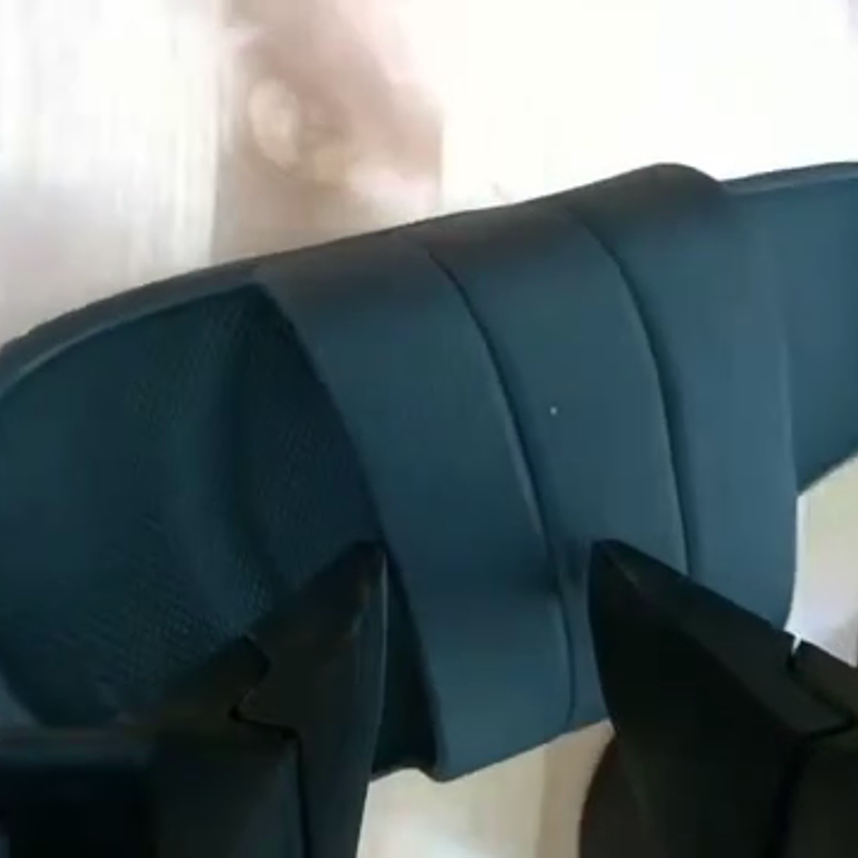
Prompt: To point my fingers straight at the black slide near 489,389, up or down in my image?
Response: Up

